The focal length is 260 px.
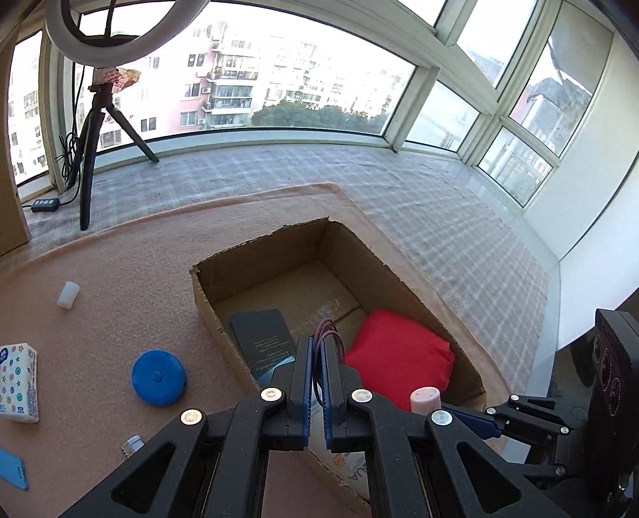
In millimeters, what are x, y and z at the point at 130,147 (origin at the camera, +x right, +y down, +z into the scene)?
(-354, -219, 359)

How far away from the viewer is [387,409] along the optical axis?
6.9 centimetres

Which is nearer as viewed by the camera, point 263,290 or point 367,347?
point 367,347

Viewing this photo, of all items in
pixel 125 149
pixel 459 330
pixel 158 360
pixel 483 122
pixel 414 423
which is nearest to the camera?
pixel 414 423

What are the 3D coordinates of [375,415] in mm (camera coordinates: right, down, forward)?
(17, 47, 67)

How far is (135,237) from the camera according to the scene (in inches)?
10.32

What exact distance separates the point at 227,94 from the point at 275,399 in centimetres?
54.9

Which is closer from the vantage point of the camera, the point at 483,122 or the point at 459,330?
the point at 459,330

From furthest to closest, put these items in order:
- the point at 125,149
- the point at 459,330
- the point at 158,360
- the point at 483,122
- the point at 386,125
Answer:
the point at 483,122 → the point at 386,125 → the point at 125,149 → the point at 459,330 → the point at 158,360

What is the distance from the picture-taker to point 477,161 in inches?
46.96

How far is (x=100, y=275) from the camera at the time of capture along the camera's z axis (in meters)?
0.21

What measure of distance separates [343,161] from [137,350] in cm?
55.4

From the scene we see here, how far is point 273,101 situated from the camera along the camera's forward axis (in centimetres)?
50.0

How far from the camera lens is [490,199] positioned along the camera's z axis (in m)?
0.91

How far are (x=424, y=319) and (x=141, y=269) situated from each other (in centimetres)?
30.9

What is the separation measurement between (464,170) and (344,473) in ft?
4.29

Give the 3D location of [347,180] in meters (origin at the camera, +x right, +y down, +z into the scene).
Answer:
(0.058, -0.163, 0.520)

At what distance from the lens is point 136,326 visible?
198mm

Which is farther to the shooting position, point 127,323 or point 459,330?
point 459,330

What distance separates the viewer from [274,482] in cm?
14.8

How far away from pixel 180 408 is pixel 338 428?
17.4 cm

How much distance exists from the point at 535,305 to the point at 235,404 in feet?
2.27

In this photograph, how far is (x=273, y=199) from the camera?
390 mm
